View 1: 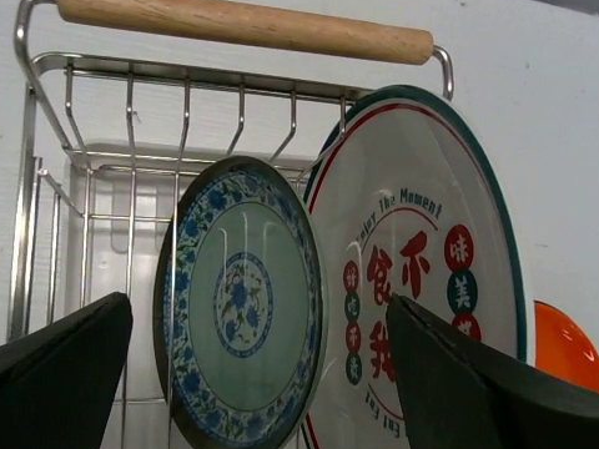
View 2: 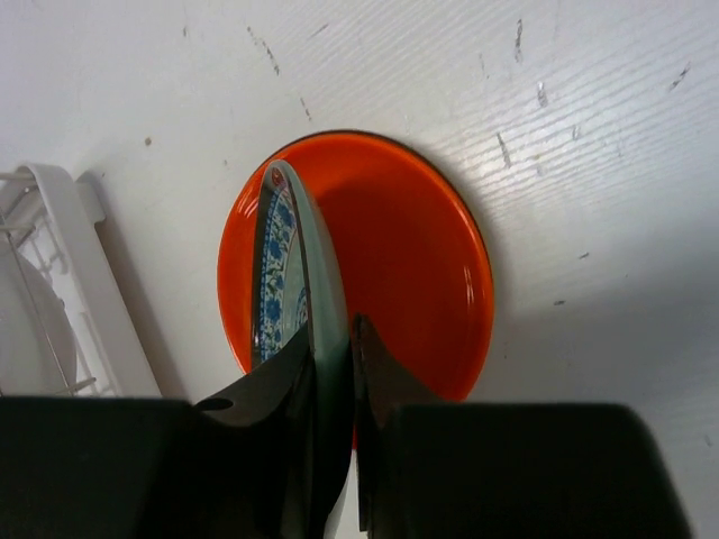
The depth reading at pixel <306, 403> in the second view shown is 3.6 inches.
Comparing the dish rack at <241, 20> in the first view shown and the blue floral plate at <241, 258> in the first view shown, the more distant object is the blue floral plate.
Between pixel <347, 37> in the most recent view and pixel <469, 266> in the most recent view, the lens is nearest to pixel <469, 266> in the most recent view.
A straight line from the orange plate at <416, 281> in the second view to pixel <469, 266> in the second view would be 1.0 inches long.
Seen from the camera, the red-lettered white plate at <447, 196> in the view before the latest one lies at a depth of 7.5 inches.
